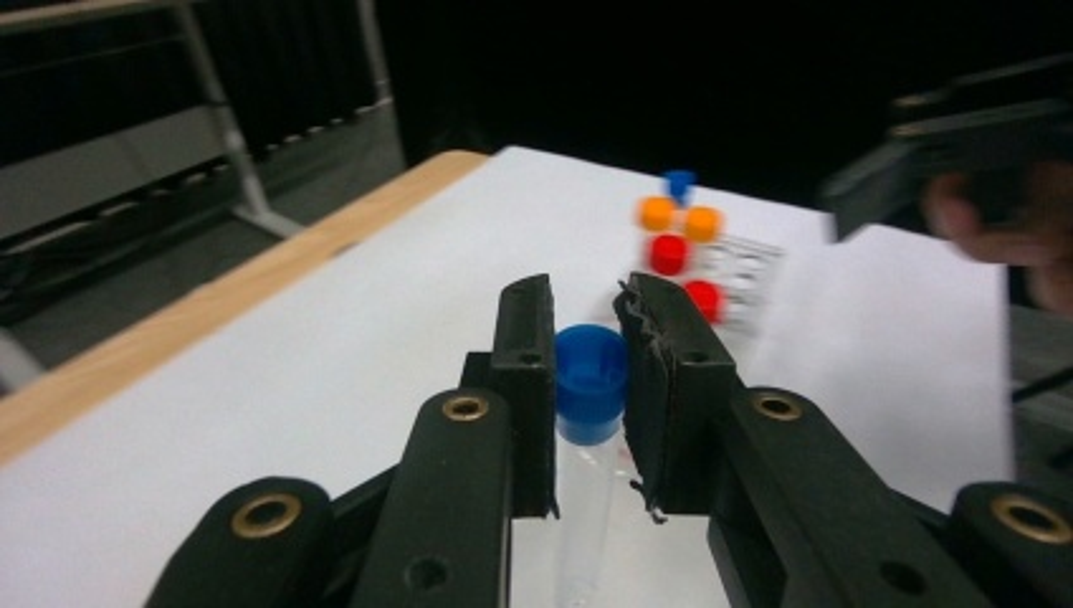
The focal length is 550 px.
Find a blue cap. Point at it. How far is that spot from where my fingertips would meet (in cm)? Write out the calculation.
Where the fingertips would meet: at (583, 341), depth: about 11.4 cm
Blue cap: at (590, 348), depth: about 8.9 cm
Ahead = object depth - fingertip depth = 8.9 - 11.4 = -2.5 cm
Right of the fingertips: about -0.1 cm
Down from the fingertips: about 0.0 cm
Straight-line distance = sqrt(ahead^2 + right^2 + down^2) = sqrt((-2.5)^2 + (-0.1)^2 + 0.0^2) = 2.5 cm
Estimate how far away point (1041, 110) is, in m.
0.186
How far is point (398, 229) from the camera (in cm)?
53.0
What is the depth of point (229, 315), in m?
0.462
